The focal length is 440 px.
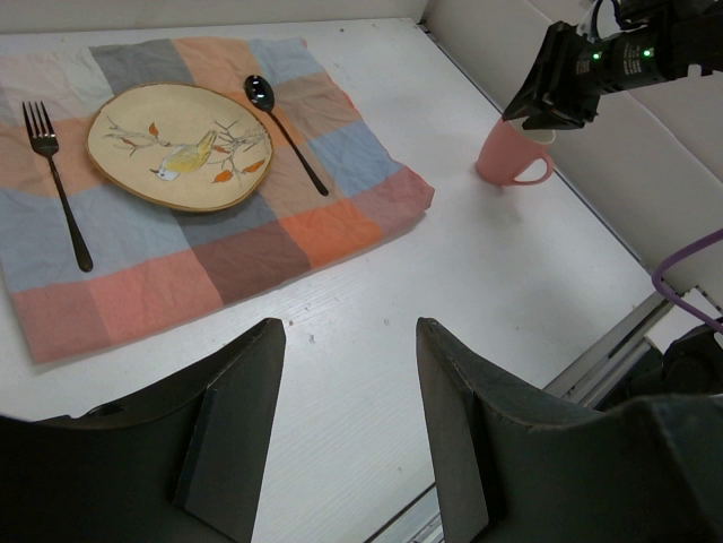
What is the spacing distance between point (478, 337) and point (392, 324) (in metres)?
0.111

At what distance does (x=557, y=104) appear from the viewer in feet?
1.681

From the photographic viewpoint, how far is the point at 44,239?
0.407 m

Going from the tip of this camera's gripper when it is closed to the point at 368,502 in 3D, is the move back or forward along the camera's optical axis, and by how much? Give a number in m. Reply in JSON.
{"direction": "forward", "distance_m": 0.245}

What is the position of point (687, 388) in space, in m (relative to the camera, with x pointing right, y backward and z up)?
(0.340, -0.460, -0.116)

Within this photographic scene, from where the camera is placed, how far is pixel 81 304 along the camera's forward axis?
0.391 meters

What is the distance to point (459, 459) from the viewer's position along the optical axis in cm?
8.4

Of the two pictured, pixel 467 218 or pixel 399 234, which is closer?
pixel 399 234

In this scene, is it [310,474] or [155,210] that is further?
[155,210]

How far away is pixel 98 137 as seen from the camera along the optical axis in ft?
1.562

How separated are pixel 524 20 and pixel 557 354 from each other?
0.603 metres

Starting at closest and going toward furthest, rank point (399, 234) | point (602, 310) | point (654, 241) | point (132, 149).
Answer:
point (132, 149), point (399, 234), point (602, 310), point (654, 241)

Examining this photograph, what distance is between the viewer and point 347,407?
433 millimetres

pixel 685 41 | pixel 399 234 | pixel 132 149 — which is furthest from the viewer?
pixel 399 234

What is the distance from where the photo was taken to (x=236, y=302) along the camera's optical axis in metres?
0.451

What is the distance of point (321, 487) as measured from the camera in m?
0.388

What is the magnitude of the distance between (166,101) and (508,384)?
1.887ft

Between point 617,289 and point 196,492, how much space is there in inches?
28.32

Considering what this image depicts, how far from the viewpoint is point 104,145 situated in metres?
0.476

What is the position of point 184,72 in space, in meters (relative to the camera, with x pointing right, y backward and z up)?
(-0.230, -0.559, 0.261)

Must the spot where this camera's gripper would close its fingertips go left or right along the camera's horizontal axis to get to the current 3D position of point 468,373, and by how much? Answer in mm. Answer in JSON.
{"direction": "right", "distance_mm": 28}

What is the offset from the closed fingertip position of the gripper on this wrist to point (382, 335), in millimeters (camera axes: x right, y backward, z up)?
(25, -339, -47)

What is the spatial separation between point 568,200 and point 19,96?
76.4 cm

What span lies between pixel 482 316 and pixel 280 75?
43.1cm

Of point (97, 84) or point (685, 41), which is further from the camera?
point (97, 84)

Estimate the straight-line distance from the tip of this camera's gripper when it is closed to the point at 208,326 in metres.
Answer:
0.316

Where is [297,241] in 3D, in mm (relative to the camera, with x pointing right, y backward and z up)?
(-76, -503, 41)
